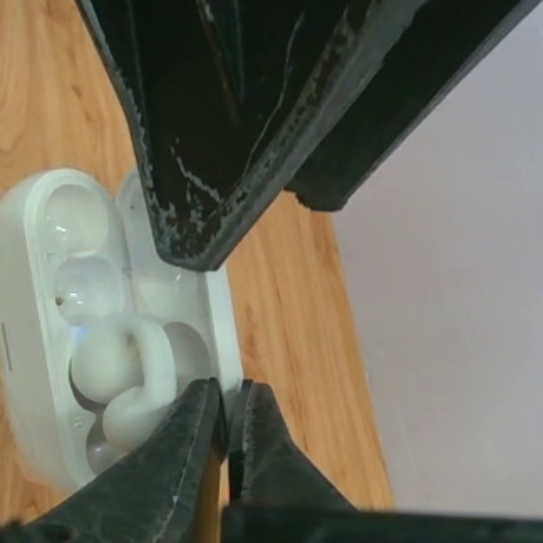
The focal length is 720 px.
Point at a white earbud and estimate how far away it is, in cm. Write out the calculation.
Pixel: (123, 357)
Edges: (91, 399), (171, 349)
Size in the image = √((171 - 91)² + (399 - 349)²) = 94 px
Actual size ≈ 1.8 cm
Depth = focal length × actual size / size in the image = 720 × 1.8 / 94 = 13.8 cm
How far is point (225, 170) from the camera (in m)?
0.115
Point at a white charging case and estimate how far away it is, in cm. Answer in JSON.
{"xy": [74, 265], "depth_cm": 14.2}
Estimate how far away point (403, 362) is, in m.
0.622
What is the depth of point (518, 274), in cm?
55.2
